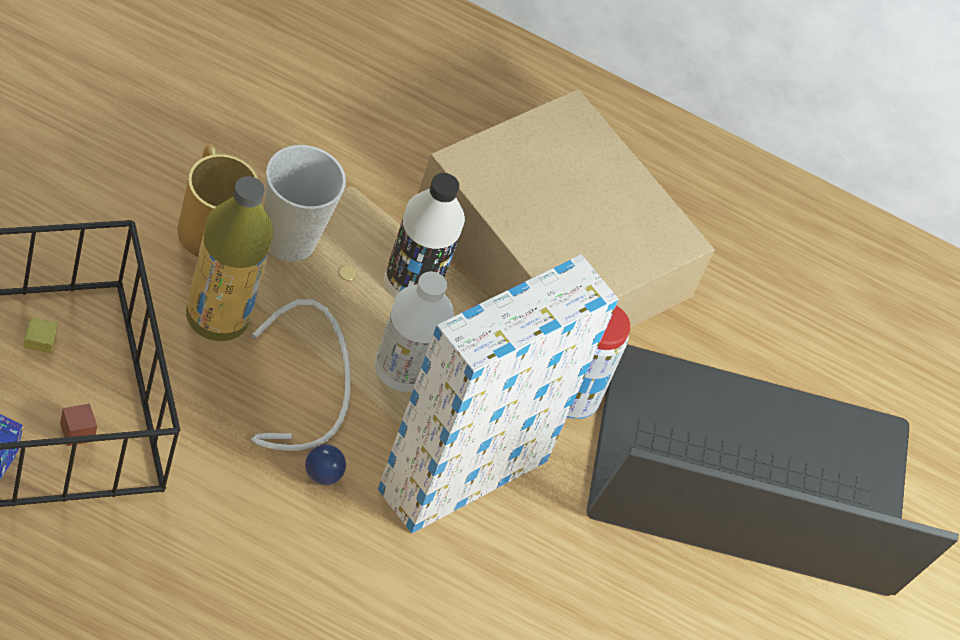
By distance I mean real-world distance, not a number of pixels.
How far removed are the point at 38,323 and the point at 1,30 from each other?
1.362 feet

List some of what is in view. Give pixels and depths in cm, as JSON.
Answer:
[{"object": "cup", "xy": [301, 198], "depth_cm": 317.2}]

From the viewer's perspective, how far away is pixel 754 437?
3151 millimetres

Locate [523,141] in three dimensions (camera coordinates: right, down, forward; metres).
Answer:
(0.048, -0.199, 3.217)

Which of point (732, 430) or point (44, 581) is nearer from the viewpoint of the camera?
point (44, 581)

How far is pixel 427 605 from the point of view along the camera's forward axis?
295.1cm

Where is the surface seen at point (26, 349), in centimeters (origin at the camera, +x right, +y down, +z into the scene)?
(-47.5, 3.1, 302.4)

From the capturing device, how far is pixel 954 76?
10.524ft

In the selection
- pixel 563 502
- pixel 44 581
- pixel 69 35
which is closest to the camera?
pixel 44 581

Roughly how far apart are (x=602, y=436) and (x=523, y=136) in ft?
1.178

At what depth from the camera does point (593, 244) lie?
10.347 feet

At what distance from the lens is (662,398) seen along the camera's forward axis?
10.348 ft

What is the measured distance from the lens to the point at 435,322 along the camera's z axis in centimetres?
301.1

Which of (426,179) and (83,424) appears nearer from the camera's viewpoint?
(83,424)

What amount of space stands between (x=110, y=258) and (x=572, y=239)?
50.1 centimetres

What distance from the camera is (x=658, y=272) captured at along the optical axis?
3.151 metres

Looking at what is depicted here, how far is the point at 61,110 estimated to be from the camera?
3218 millimetres

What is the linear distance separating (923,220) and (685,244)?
35.8 centimetres
